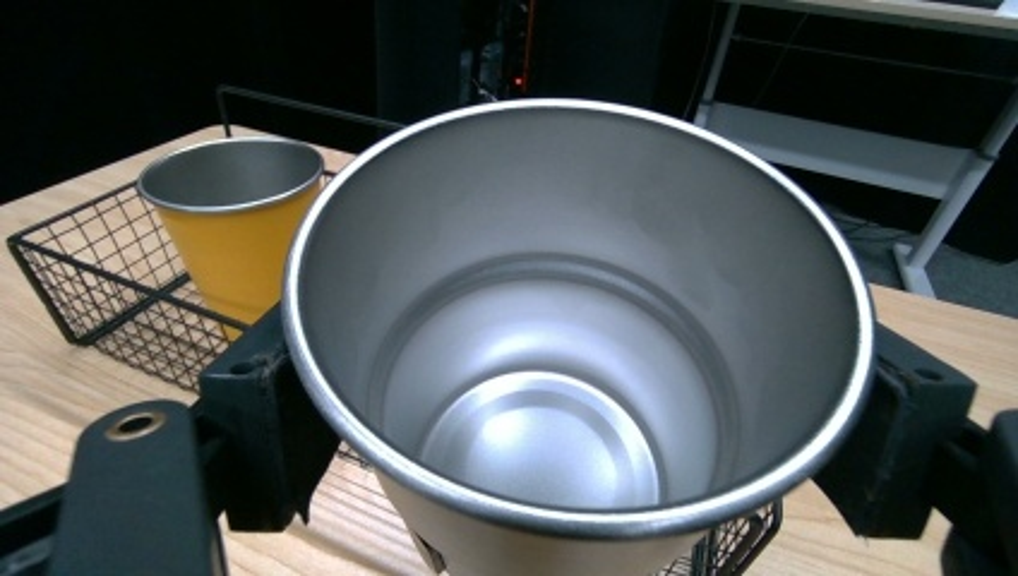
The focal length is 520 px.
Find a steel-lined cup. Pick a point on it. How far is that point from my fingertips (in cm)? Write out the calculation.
Where the fingertips would meet: pixel (549, 318), depth ≈ 11.2 cm
Steel-lined cup: pixel (231, 188), depth ≈ 29.7 cm
Forward = object depth − fingertip depth = 29.7 − 11.2 = 18.5 cm
Right of the fingertips ≈ -16.7 cm
Down from the fingertips ≈ -6.3 cm
Total distance = √(forward² + right² + down²) = √(18.5² + (-16.7)² + (-6.3)²) = 25.7 cm
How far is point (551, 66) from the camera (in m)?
1.90
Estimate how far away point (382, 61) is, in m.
1.73
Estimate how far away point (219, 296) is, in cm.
26.4
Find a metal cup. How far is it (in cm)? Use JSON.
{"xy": [577, 313], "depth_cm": 12.0}
